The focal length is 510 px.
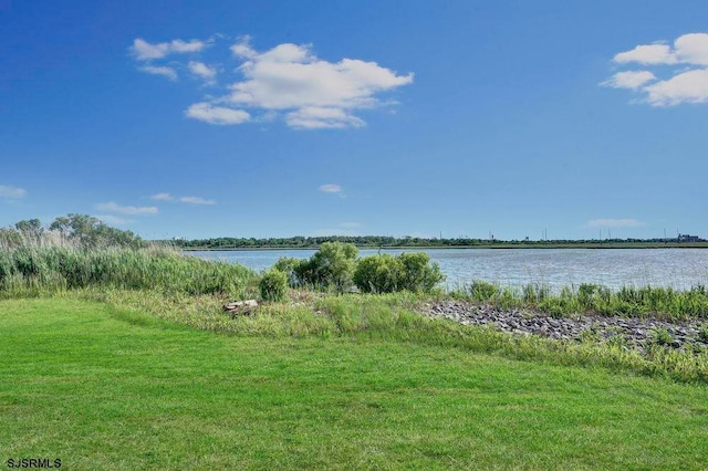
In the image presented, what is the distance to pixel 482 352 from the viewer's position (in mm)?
7246

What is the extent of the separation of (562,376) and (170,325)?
667cm

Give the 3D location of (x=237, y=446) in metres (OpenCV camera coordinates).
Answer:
(-0.90, 1.63, 3.92)

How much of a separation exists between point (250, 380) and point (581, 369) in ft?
13.2

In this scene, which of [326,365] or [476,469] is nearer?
[476,469]

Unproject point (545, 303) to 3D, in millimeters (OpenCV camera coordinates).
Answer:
(4335, 1537, 11438)

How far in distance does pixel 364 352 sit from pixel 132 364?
3.04 meters

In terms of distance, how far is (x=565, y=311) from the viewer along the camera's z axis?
11.0 m

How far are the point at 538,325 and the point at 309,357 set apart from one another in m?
4.88

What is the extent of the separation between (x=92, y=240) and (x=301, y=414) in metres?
25.4

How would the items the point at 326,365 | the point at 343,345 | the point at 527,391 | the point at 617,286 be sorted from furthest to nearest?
the point at 617,286
the point at 343,345
the point at 326,365
the point at 527,391

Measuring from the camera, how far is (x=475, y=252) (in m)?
42.1

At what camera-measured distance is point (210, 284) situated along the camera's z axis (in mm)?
13766

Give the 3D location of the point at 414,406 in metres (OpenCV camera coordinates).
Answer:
(0.57, 1.62, 4.79)

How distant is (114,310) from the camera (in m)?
10.7

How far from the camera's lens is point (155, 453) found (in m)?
3.82

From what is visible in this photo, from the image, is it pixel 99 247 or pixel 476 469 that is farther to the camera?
pixel 99 247

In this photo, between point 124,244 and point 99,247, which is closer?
point 99,247

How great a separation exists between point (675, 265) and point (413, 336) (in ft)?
60.9

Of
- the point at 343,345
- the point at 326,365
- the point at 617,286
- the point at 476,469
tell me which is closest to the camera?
the point at 476,469

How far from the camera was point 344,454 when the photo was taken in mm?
3750

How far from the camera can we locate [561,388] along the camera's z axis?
215 inches

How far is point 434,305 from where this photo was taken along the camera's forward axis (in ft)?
36.6
